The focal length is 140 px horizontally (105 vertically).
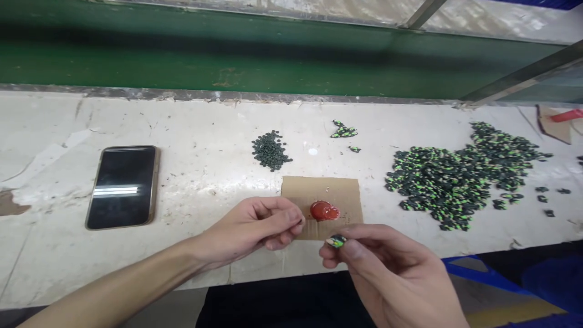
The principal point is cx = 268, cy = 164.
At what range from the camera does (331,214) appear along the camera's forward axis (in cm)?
20.9

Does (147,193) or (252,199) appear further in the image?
(147,193)

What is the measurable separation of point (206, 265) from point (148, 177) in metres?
0.18

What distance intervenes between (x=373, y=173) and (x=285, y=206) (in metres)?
0.22

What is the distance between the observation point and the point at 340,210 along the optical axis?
243 millimetres

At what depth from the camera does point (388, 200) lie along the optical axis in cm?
26.1

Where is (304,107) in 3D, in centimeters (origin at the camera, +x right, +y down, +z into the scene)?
(7.9, -16.7, 31.4)

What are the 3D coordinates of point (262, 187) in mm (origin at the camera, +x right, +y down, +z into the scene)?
(-12, 50, 247)

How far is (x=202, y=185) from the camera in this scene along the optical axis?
0.24 meters

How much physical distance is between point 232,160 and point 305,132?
0.542 ft

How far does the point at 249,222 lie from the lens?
0.461ft

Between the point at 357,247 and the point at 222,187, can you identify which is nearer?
the point at 357,247

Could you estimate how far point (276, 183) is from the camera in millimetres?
251

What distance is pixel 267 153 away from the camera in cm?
25.8

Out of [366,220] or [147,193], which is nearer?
[147,193]

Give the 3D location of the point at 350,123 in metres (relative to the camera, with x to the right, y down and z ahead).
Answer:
(0.177, -0.118, 0.309)

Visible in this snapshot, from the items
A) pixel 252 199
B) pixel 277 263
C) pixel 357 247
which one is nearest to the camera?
pixel 357 247

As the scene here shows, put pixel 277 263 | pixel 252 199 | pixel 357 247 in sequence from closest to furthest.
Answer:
pixel 357 247
pixel 252 199
pixel 277 263

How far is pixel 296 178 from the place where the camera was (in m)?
0.26

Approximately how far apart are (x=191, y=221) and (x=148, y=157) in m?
0.15

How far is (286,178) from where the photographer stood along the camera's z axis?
0.834 ft

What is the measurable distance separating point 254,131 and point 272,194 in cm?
16.1

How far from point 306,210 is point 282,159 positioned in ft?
0.40
